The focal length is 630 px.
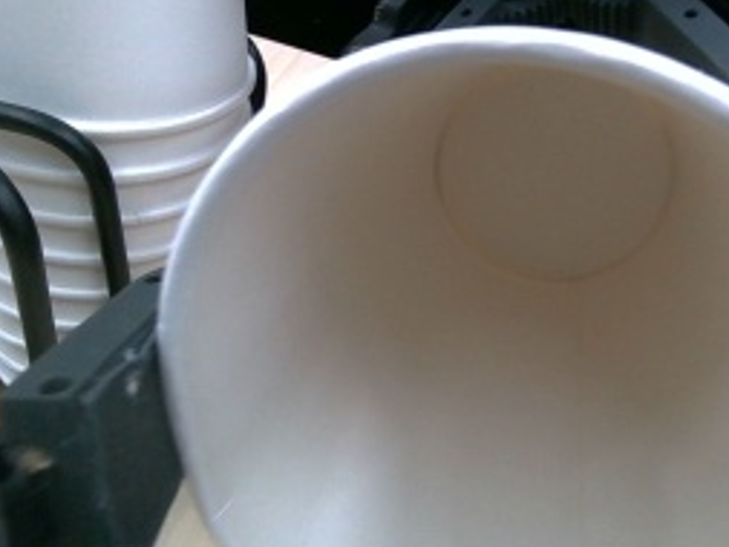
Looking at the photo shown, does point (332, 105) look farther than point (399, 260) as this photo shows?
No

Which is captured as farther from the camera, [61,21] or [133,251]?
[133,251]

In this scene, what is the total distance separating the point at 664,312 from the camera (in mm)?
106

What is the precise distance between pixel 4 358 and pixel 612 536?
205mm

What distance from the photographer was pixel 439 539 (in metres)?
0.095

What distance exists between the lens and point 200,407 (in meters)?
0.079

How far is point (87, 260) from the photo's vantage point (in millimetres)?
186

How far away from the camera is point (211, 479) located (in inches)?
3.19

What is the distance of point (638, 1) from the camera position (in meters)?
0.156

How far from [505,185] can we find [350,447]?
0.071m

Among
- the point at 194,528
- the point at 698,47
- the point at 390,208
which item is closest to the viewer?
the point at 390,208

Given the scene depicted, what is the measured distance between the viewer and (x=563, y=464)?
0.327ft

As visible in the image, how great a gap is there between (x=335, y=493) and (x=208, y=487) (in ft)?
0.069

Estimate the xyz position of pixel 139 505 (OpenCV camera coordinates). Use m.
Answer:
(-0.025, 0.026, 0.074)

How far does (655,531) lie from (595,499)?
10 mm

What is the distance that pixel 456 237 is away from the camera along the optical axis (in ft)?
0.486

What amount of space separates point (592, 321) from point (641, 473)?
0.142 ft

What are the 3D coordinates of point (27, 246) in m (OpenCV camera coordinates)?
(-0.072, -0.006, 0.143)

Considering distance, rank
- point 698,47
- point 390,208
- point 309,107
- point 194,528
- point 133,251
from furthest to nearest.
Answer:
point 194,528
point 133,251
point 698,47
point 390,208
point 309,107

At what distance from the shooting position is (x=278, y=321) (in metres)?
0.090

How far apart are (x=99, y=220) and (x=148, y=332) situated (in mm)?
107

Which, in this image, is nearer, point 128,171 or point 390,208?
point 390,208

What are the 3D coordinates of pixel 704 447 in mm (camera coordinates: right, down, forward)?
(48, 25, 85)
